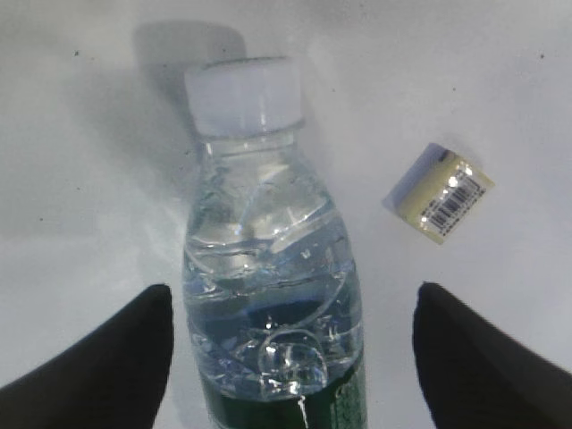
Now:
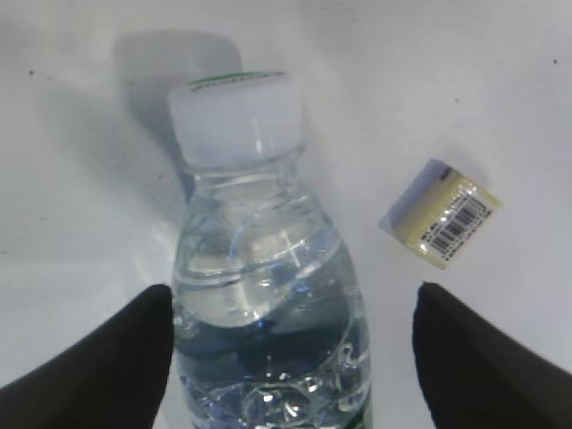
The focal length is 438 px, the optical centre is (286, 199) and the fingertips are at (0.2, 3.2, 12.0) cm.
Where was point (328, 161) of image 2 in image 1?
[332, 141]
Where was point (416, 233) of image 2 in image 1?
[416, 210]
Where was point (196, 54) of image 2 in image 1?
[205, 42]
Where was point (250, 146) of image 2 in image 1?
[255, 118]
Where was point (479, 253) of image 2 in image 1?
[473, 232]
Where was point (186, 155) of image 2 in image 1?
[198, 126]
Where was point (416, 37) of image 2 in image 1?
[415, 32]
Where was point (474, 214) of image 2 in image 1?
[469, 192]
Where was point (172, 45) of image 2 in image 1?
[185, 32]
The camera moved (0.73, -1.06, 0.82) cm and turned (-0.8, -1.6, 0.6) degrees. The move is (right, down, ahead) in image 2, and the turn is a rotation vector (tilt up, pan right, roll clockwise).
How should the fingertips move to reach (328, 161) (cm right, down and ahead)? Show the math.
In image 1: (332, 141)
Lens distortion: small
Corrected for the turn = (332, 141) rotated by (0.8, 1.6, -0.6) degrees = (344, 134)
Shift in y = 134 - 161 = -27 px
Pixels from centre = 134 - 199 = -65 px
Depth = (focal length · move down - pixels from centre · move ahead) / shift = (438 · (-1.06) - (-65) · 0.82) / (-27) = (-464.28 - (-53.3)) / (-27) = -410.98 / (-27) = 15.2 cm
Right of the camera = (x - centre x) · depth / focal length = (328 - 286) · 15.2 / 438 = 1.5 cm
Down from the camera = (y - centre y) · depth / focal length = (161 - 199) · 15.2 / 438 = -1.3 cm
Offset = (right, down, depth) - fingertips = (1.5, -1.3, 15.2) - (0.2, 3.2, 12.0) = (1.3, -4.5, 3.2) cm
Between the fingers? no
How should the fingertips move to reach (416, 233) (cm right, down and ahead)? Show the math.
In image 1: (416, 210)
Lens distortion: small
Corrected for the turn = (416, 210) rotated by (0.8, 1.6, -0.6) degrees = (429, 203)
Shift in y = 203 - 233 = -30 px
Pixels from centre = 203 - 199 = 4 px
Depth = (focal length · move down - pixels from centre · move ahead) / shift = (438 · (-1.06) - 4 · 0.82) / (-30) = (-464.28 - 3.28) / (-30) = -467.56 / (-30) = 15.6 cm
Right of the camera = (x - centre x) · depth / focal length = (416 - 286) · 15.6 / 438 = 4.6 cm
Down from the camera = (y - centre y) · depth / focal length = (233 - 199) · 15.6 / 438 = 1.2 cm
Offset = (right, down, depth) - fingertips = (4.6, 1.2, 15.6) - (0.2, 3.2, 12.0) = (4.4, -2.0, 3.6) cm
Between the fingers? no
